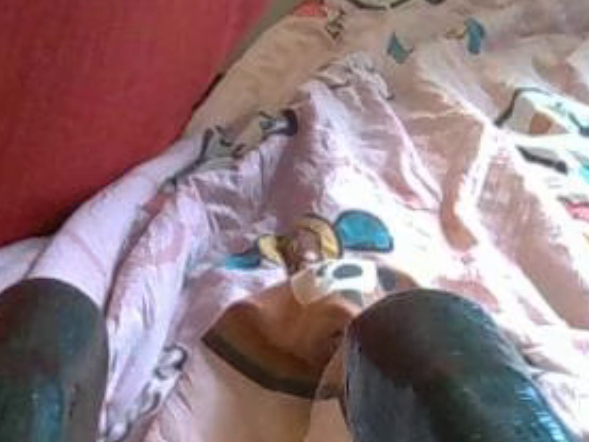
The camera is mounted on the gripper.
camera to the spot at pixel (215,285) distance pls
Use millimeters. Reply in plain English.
Relative to the camera, the spot at pixel (215,285) sits at a depth of 593 mm.
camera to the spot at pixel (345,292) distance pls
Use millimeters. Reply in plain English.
Relative to the camera, the spot at pixel (345,292) sits at a depth of 455 mm.
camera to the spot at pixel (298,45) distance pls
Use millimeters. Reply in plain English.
Relative to the camera, the spot at pixel (298,45) sits at a depth of 1050 mm.
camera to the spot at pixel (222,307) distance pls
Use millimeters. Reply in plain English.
Relative to the camera, the spot at pixel (222,307) sits at a depth of 534 mm.
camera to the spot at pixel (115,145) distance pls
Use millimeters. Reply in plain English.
Relative to the camera, the spot at pixel (115,145) sits at a depth of 613 mm.
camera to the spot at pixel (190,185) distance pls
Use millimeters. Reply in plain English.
Relative to the camera, the spot at pixel (190,185) sits at a depth of 684 mm.
